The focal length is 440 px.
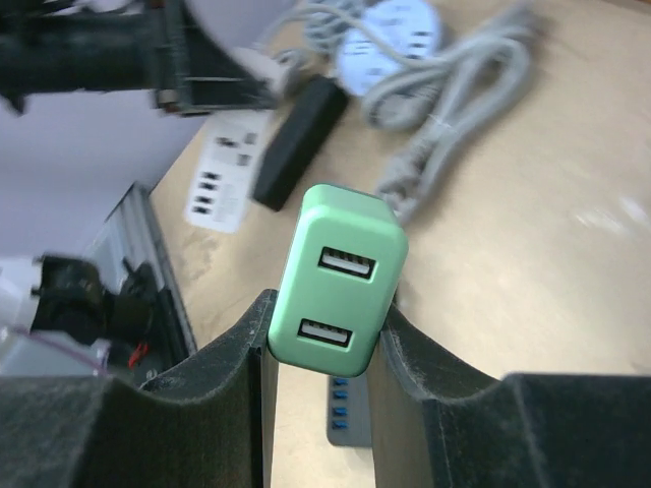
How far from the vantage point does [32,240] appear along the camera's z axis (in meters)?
0.75

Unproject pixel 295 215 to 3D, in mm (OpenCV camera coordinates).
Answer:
(-33, -32, 488)

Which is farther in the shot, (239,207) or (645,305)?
(239,207)

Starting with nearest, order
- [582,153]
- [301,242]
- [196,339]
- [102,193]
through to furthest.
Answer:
1. [301,242]
2. [582,153]
3. [196,339]
4. [102,193]

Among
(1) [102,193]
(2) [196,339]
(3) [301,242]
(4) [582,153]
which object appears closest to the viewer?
(3) [301,242]

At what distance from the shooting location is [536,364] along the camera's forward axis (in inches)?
11.32

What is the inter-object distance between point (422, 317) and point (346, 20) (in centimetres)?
34.4

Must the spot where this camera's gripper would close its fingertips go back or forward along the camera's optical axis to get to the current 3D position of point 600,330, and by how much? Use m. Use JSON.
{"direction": "forward", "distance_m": 0.122}

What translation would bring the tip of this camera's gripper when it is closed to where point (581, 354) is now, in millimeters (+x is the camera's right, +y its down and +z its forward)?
(161, 52, 124)

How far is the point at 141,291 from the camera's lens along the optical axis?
0.62m

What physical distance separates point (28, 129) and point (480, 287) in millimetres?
665

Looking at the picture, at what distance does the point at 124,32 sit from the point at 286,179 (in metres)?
0.21

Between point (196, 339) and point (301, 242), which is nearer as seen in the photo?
point (301, 242)

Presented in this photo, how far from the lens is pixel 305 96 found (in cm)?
50.1

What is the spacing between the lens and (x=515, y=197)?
33.7 cm

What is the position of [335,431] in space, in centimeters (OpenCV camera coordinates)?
(0.7, 14.1, 32.8)

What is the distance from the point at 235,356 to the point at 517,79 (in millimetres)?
349

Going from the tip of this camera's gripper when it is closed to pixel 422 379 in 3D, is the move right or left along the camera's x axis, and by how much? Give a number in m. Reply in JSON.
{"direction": "right", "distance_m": 0.017}

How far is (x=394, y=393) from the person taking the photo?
0.244 feet

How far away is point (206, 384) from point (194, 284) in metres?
0.52

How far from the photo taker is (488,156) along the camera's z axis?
1.194 ft

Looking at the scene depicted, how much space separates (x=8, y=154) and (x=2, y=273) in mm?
294

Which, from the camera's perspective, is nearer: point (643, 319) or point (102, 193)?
point (643, 319)

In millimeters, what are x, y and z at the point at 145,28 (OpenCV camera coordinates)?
(-134, -161, 331)

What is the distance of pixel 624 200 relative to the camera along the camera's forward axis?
0.29 meters

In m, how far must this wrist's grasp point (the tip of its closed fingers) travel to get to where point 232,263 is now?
0.40

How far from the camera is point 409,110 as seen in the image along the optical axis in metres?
0.39
